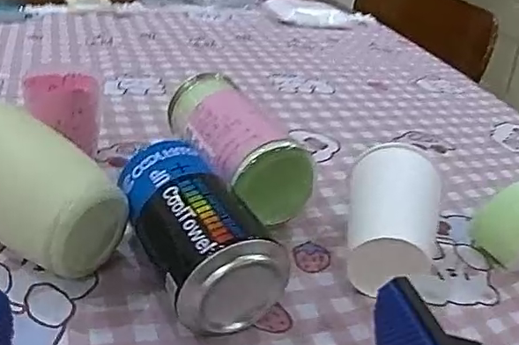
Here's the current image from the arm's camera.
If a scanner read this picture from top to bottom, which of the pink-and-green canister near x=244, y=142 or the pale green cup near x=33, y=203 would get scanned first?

the pink-and-green canister

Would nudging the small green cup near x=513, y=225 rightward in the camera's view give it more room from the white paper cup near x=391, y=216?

yes

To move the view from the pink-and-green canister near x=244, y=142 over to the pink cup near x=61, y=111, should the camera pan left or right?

left

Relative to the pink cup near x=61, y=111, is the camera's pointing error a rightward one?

yes

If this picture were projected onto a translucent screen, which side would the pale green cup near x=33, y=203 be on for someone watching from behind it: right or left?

right

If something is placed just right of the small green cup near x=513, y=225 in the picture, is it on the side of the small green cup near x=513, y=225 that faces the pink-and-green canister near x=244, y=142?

no

